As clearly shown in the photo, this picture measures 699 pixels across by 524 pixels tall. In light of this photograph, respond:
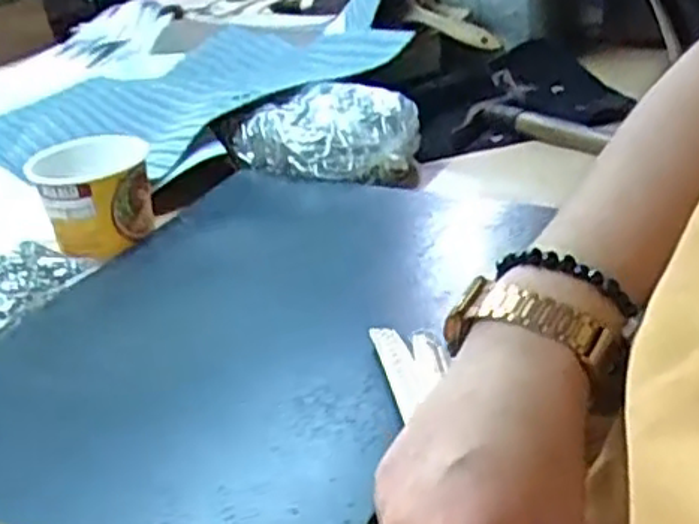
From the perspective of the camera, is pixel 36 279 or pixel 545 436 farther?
pixel 36 279

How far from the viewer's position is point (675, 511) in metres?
0.238

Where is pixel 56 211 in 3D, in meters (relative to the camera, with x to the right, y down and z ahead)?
(-0.227, -0.039, 0.647)

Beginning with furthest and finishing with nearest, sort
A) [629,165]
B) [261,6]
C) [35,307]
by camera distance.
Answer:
[261,6] > [35,307] > [629,165]

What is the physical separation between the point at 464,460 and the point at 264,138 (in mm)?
516

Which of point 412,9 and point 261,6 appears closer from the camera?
point 412,9

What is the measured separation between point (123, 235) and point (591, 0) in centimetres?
63.4

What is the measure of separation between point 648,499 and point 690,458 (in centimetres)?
2.3

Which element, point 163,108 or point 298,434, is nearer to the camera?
point 298,434

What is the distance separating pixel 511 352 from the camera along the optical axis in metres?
0.315

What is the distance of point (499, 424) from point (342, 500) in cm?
12.1

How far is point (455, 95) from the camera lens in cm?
84.1

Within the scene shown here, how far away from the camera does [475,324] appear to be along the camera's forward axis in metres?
0.333

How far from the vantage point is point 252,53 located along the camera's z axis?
115.9 cm

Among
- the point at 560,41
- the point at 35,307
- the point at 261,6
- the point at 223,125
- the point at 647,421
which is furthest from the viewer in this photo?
the point at 261,6

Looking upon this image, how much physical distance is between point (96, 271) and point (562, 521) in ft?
1.395

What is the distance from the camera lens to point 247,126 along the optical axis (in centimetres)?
76.8

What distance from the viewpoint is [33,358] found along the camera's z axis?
1.773ft

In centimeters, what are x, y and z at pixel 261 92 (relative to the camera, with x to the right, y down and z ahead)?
(-8.3, -16.0, 78.8)

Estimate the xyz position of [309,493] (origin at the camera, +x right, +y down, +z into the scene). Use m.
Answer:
(-0.019, 0.111, 0.401)

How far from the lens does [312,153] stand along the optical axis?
2.359 feet

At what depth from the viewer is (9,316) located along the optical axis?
0.587 metres

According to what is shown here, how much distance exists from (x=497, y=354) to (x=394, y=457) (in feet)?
0.188
